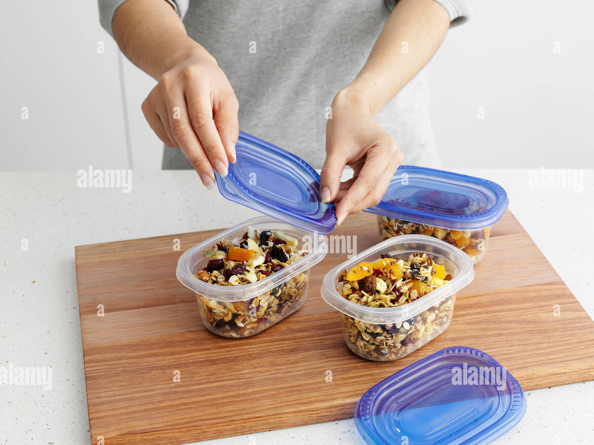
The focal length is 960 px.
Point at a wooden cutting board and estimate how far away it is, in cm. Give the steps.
Pixel: (297, 345)
Opposite edges: (87, 361), (590, 318)
Span in the image = √((590 − 87)² + (361 − 318)²) = 505 px
Physical span ≈ 42.0 cm
Distance = focal length × physical span ÷ span in the image = 960 × 42.0 ÷ 505 = 79.8 cm
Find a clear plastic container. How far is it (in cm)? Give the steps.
Pixel: (402, 318)
Opposite edges: (346, 338), (467, 254)
Span in the image = √((467 − 346)² + (338 − 254)²) = 147 px
Physical span ≈ 12.1 cm
Distance = focal length × physical span ÷ span in the image = 960 × 12.1 ÷ 147 = 79.0 cm
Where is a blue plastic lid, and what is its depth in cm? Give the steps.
Pixel: (439, 412)
Opposite edges: (365, 439), (516, 381)
Span in the image = √((516 − 365)² + (439 − 381)²) = 162 px
Physical span ≈ 12.5 cm
Distance = focal length × physical span ÷ span in the image = 960 × 12.5 ÷ 162 = 74.1 cm
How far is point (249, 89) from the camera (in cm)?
102.6
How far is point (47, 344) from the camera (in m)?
0.816
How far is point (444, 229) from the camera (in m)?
0.874
